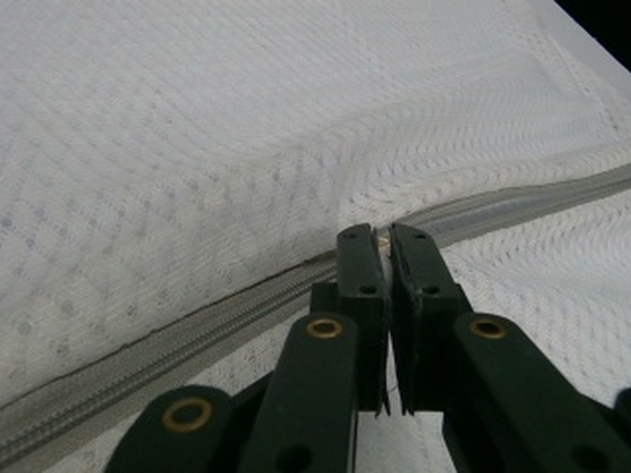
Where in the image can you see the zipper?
[164, 330]

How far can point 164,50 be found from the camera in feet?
0.54

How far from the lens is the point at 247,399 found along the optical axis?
6.4cm

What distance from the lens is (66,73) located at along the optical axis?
145 millimetres

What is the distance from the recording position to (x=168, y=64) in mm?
163

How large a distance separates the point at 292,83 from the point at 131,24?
0.212ft

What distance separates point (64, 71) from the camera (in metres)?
0.14

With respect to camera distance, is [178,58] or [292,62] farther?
[292,62]

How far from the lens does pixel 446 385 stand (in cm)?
7.5

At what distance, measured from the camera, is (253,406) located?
0.212 ft

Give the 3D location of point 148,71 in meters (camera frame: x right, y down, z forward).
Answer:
(-0.060, -0.060, 0.158)

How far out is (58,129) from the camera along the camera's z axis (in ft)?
0.44

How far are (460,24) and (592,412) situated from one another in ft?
0.91

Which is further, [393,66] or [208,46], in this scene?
[393,66]

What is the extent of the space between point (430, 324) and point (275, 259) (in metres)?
0.06

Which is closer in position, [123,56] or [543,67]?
[123,56]

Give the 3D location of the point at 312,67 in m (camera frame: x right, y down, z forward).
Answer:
(-0.001, -0.076, 0.193)

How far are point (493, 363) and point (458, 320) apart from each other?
10mm
